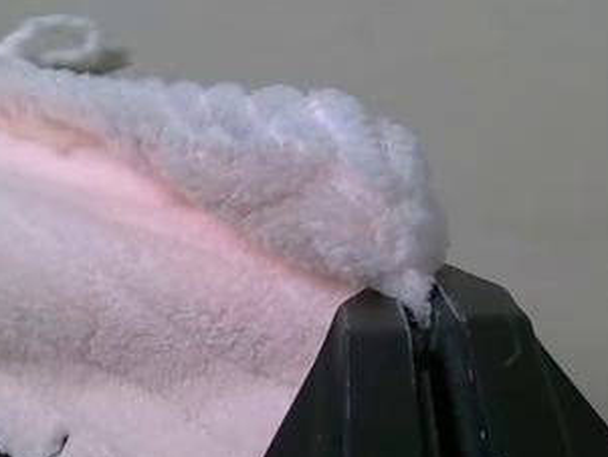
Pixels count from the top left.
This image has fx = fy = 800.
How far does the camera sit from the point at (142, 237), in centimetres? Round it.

12

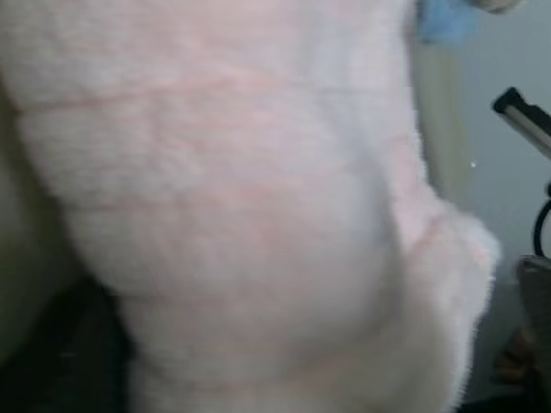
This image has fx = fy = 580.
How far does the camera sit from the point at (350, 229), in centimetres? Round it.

8

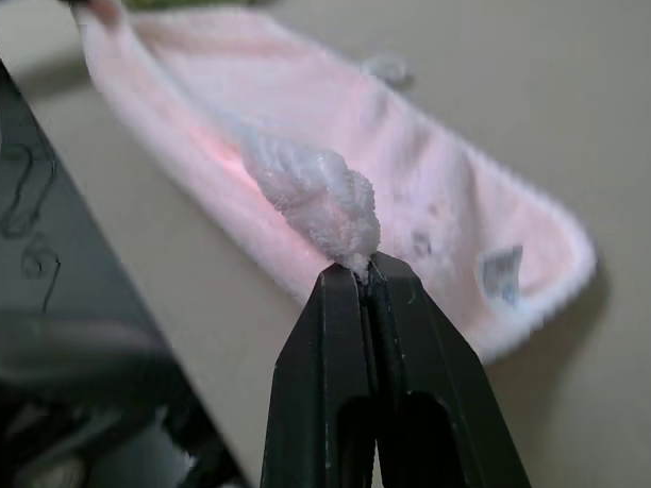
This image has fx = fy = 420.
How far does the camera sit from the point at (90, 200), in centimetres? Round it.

28

